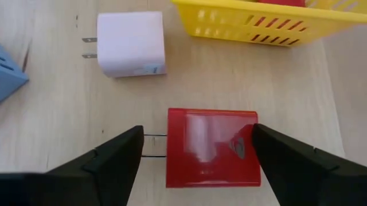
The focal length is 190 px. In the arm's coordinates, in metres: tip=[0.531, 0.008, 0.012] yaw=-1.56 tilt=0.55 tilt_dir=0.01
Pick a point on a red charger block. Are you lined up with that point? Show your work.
Red charger block: pixel (211, 148)
Going straight down, the gripper lands at: (201, 133)
Error right in the image ≈ 0.005 m
Error up in the image ≈ -0.008 m
Image right, in the arm's axes = (cos(yaw), sin(yaw)) = (cos(-1.56), sin(-1.56)) = (0.011, -1.000)
Image up, in the arm's axes = (-sin(yaw), cos(yaw)) = (1.000, 0.011)
Move = error right * image right + error up * image up = 0.005 * (0.011, -1.000) + (-0.008) * (1.000, 0.011) = (-0.008, -0.005) m
New position = tip + move = (0.531, 0.008) + (-0.008, -0.005) = (0.523, 0.003) m
Distance to move = sqrt((-0.008)^2 + (-0.005)^2) = 0.009 m
Lined up (within 0.02 m)? 0.009 < 0.02, so yes
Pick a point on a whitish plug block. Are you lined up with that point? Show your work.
Whitish plug block: pixel (130, 44)
Going straight down, the gripper lands at: (201, 133)
Error right in the image ≈ -0.042 m
Error up in the image ≈ 0.052 m
Image right, in the arm's axes = (cos(yaw), sin(yaw)) = (cos(-1.56), sin(-1.56)) = (0.011, -1.000)
Image up, in the arm's axes = (-sin(yaw), cos(yaw)) = (1.000, 0.011)
Move = error right * image right + error up * image up = -0.042 * (0.011, -1.000) + 0.052 * (1.000, 0.011) = (0.052, 0.043) m
New position = tip + move = (0.531, 0.008) + (0.052, 0.043) = (0.583, 0.051) m
Distance to move = sqrt(0.052^2 + 0.043^2) = 0.067 m
Lined up (within 0.02 m)? 0.067 >= 0.02, so no
